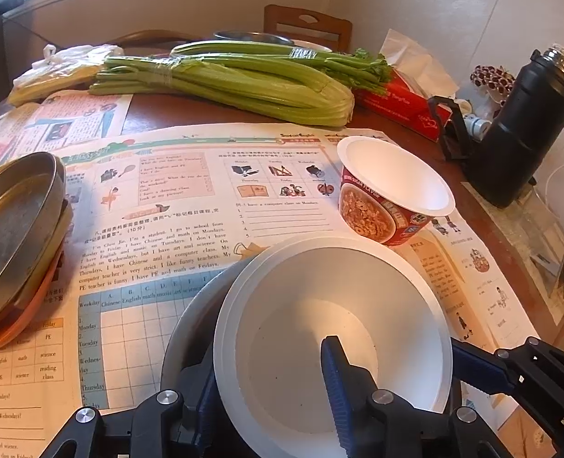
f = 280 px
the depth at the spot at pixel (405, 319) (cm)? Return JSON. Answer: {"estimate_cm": 13.1}
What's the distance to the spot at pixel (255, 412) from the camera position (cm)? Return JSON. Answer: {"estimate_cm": 8.4}
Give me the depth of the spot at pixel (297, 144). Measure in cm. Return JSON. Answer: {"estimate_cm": 31.2}
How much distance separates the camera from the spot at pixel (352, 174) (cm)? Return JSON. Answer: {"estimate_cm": 20.4}
